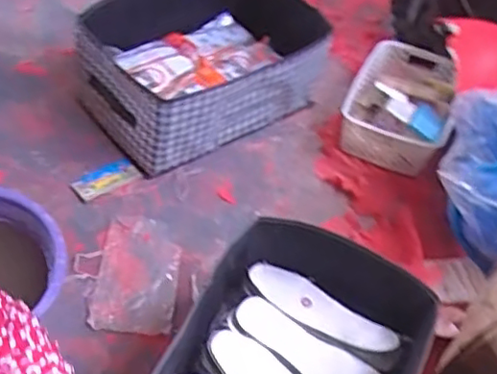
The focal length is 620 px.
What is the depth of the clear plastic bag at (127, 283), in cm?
102.0
